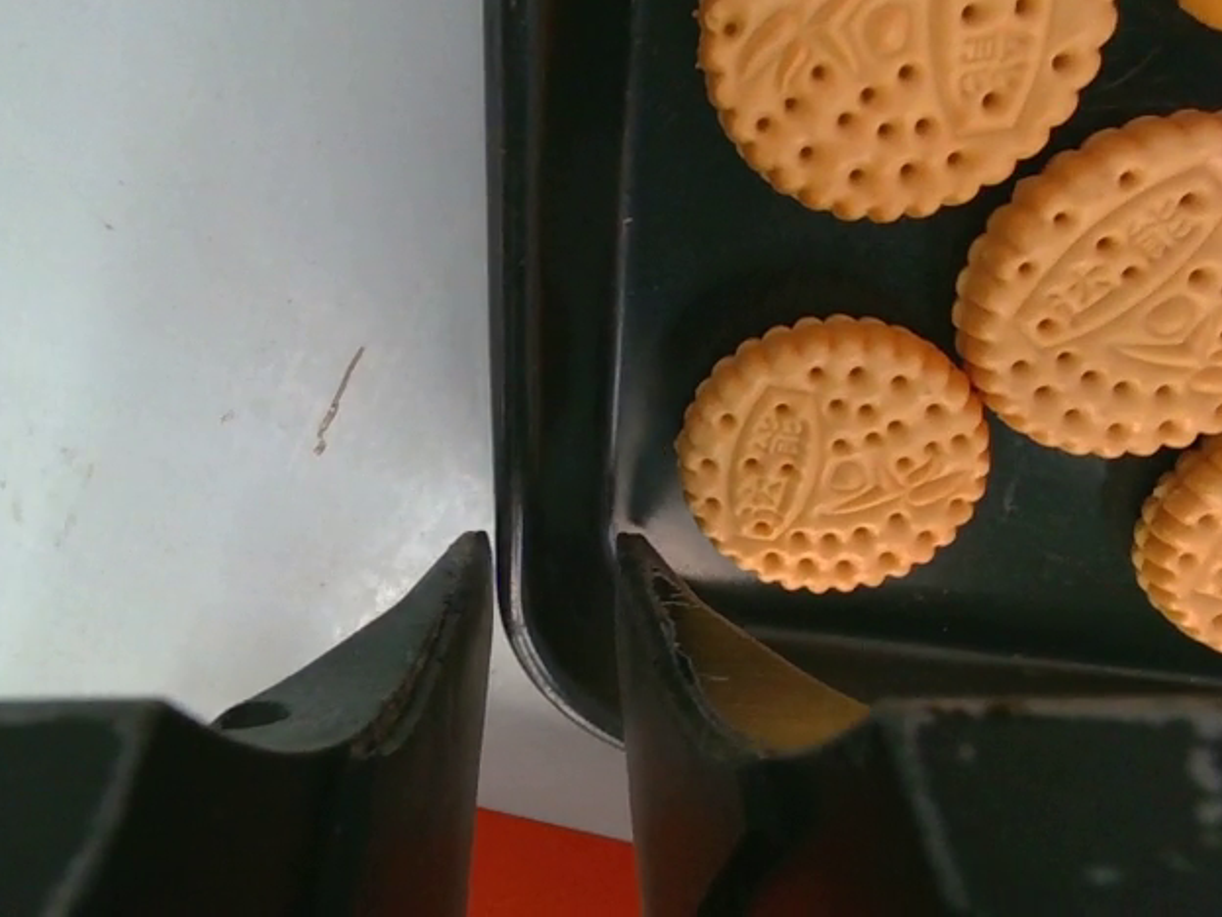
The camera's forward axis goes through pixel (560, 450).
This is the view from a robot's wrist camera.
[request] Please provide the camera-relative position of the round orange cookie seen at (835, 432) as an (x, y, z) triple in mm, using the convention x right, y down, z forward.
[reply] (40, -3, 122)
